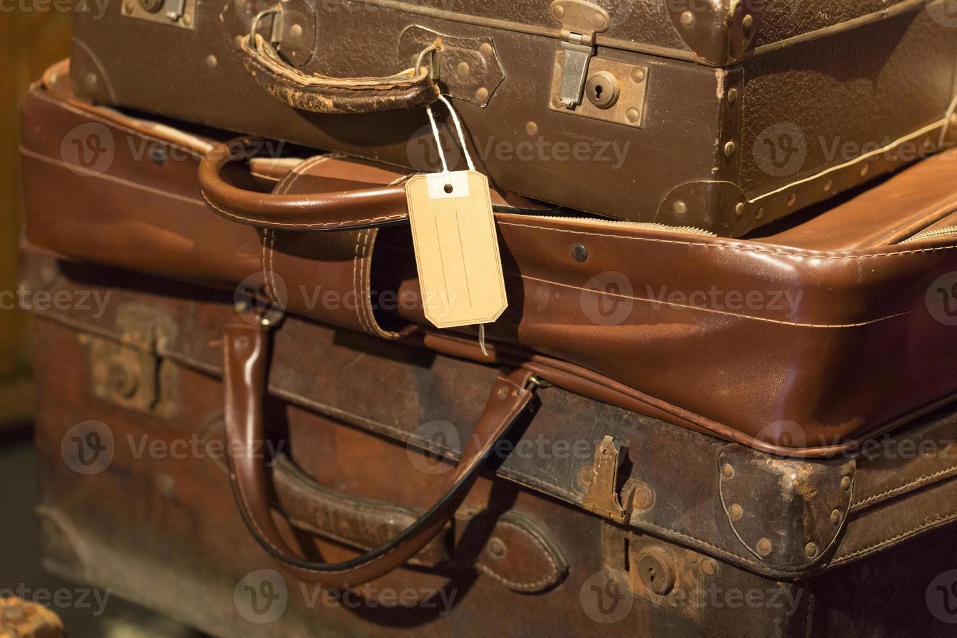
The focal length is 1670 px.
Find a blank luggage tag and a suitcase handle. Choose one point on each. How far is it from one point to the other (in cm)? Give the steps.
Blank luggage tag: pixel (456, 243), depth ≈ 107.7 cm
Suitcase handle: pixel (254, 469), depth ≈ 123.2 cm
Gap across the image ≈ 22.0 cm
Depth gap = 123.2 - 107.7 = 15.5 cm
Distance = sqrt(gap across the image^2 + depth gap^2) = sqrt(22.0^2 + 15.5^2) = 26.9 cm
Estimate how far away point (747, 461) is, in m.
1.033
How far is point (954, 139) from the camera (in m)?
1.253
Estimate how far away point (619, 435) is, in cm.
109.7
